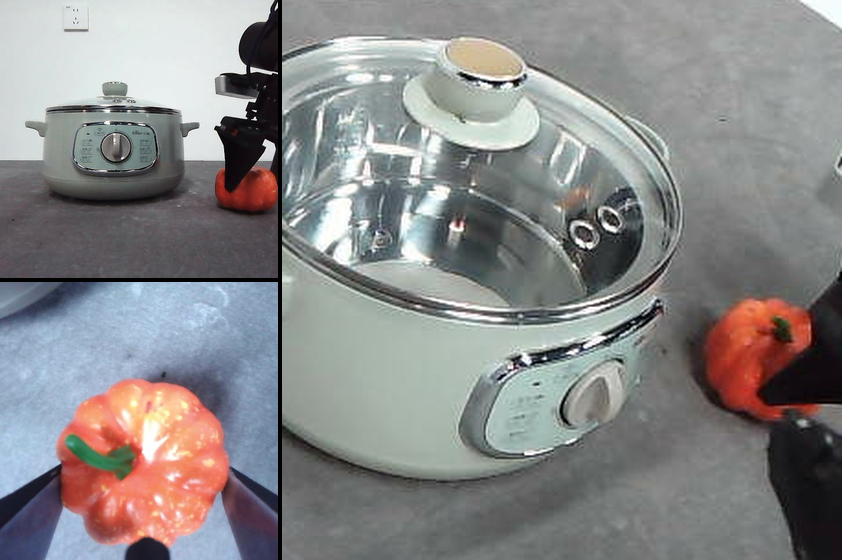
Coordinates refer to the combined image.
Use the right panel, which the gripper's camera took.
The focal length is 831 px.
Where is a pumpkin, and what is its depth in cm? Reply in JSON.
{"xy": [742, 355], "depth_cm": 51.2}
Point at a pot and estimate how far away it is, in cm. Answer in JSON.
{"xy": [354, 364], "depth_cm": 37.1}
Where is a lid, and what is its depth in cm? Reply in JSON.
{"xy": [354, 162], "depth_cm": 50.1}
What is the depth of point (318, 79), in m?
0.472
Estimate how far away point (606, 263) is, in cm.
48.2
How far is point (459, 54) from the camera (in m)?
0.399
